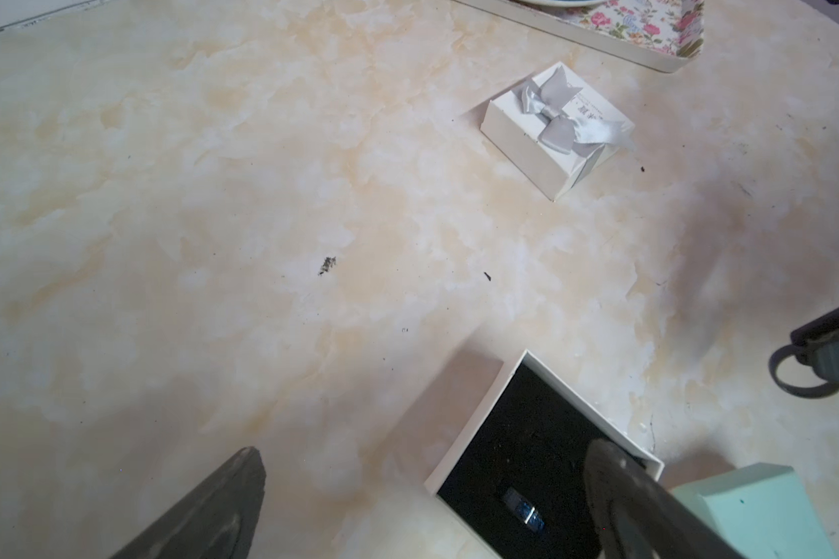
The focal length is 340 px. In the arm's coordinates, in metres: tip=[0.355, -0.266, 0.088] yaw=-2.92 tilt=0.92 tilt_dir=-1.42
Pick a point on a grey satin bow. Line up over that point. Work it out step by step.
Grey satin bow: at (566, 131)
Spot straight below the gripper: (409, 458)
Error right in the picture ≈ 0.101 m
Error up in the picture ≈ 0.181 m
Picture right, in the arm's axes = (cos(yaw), sin(yaw)) = (cos(-2.92), sin(-2.92)) = (-0.976, -0.220)
Picture up, in the arm's axes = (-sin(yaw), cos(yaw)) = (0.220, -0.976)
Move = error right * picture right + error up * picture up = 0.101 * (-0.976, -0.220) + 0.181 * (0.220, -0.976) = (-0.059, -0.199) m
Target = tip + move = (0.355, -0.266) + (-0.059, -0.199) = (0.296, -0.465) m
Length of the move = sqrt((-0.059)^2 + (-0.199)^2) = 0.208 m
Lined up before moving (within 0.02 m)? 0.208 >= 0.02, so no
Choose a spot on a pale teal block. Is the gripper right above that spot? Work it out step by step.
Pale teal block: at (753, 503)
Spot straight below the gripper: (409, 458)
Error right in the picture ≈ 0.149 m
Error up in the picture ≈ -0.017 m
Picture right, in the arm's axes = (cos(yaw), sin(yaw)) = (cos(-2.92), sin(-2.92)) = (-0.976, -0.220)
Picture up, in the arm's axes = (-sin(yaw), cos(yaw)) = (0.220, -0.976)
Move = error right * picture right + error up * picture up = 0.149 * (-0.976, -0.220) + (-0.017) * (0.220, -0.976) = (-0.149, -0.016) m
Target = tip + move = (0.355, -0.266) + (-0.149, -0.016) = (0.206, -0.282) m
Length of the move = sqrt((-0.149)^2 + (-0.016)^2) = 0.150 m
Lined up (within 0.02 m)? 0.150 >= 0.02, so no
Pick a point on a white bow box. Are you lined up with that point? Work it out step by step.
White bow box: at (513, 129)
Spot straight below the gripper: (409, 458)
Error right in the picture ≈ 0.068 m
Error up in the picture ≈ 0.189 m
Picture right, in the arm's axes = (cos(yaw), sin(yaw)) = (cos(-2.92), sin(-2.92)) = (-0.976, -0.220)
Picture up, in the arm's axes = (-sin(yaw), cos(yaw)) = (0.220, -0.976)
Move = error right * picture right + error up * picture up = 0.068 * (-0.976, -0.220) + 0.189 * (0.220, -0.976) = (-0.025, -0.199) m
Target = tip + move = (0.355, -0.266) + (-0.025, -0.199) = (0.330, -0.465) m
Length of the move = sqrt((-0.025)^2 + (-0.199)^2) = 0.201 m
Lined up (within 0.02 m)? 0.201 >= 0.02, so no
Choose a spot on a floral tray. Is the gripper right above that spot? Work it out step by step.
Floral tray: at (646, 25)
Spot straight below the gripper: (409, 458)
Error right in the picture ≈ 0.223 m
Error up in the picture ≈ 0.343 m
Picture right, in the arm's axes = (cos(yaw), sin(yaw)) = (cos(-2.92), sin(-2.92)) = (-0.976, -0.220)
Picture up, in the arm's axes = (-sin(yaw), cos(yaw)) = (0.220, -0.976)
Move = error right * picture right + error up * picture up = 0.223 * (-0.976, -0.220) + 0.343 * (0.220, -0.976) = (-0.142, -0.384) m
Target = tip + move = (0.355, -0.266) + (-0.142, -0.384) = (0.213, -0.650) m
Length of the move = sqrt((-0.142)^2 + (-0.384)^2) = 0.409 m
Lined up (within 0.02 m)? 0.409 >= 0.02, so no
